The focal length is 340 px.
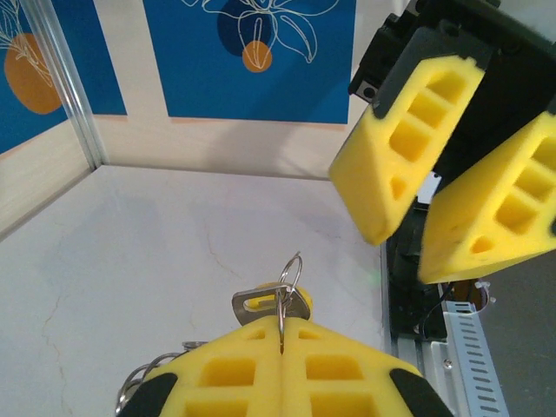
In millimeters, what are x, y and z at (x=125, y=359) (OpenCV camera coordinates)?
(-198, 196, 439)

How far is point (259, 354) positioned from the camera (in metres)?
0.072

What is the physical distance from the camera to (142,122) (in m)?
0.834

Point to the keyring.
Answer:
(291, 276)

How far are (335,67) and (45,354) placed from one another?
2.179 ft

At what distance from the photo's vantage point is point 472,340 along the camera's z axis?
1.434ft

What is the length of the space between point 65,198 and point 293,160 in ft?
1.728

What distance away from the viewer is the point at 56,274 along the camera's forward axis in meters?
0.572

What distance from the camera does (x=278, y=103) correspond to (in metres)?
0.731

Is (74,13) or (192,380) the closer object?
(192,380)

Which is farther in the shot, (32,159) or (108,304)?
(32,159)

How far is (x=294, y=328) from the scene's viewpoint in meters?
0.083

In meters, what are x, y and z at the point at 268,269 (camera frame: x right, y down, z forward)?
(-0.016, 0.101, 0.558)

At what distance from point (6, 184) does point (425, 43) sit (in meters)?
0.843

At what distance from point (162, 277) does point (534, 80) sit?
0.541 m

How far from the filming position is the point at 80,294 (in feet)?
1.745

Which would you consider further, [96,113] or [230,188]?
[96,113]

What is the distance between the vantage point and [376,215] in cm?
10.1
